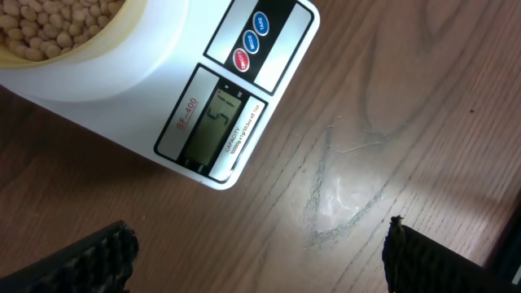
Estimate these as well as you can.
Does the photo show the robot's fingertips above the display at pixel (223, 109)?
Nope.

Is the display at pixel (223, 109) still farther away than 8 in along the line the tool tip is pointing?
nope

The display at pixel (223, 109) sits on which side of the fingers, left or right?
For the display at pixel (223, 109), it's left.

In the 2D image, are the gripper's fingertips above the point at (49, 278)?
Yep.

